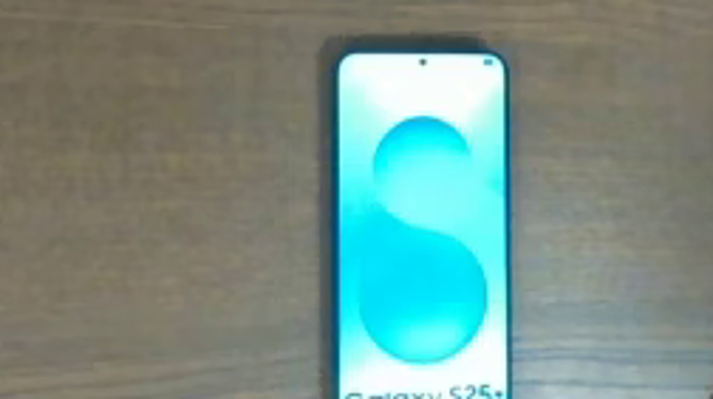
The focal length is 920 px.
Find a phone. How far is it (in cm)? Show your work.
Pixel: (417, 97)
Edges: (335, 240), (507, 240)
Size in pixels = 507 - 335 = 172 px
True size: about 7.4 cm
Depth = focal length * true size / size in pixels = 920 * 7.4 / 172 = 39.6 cm
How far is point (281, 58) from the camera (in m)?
0.387
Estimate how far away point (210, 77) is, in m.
0.380
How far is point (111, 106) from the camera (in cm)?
37.1
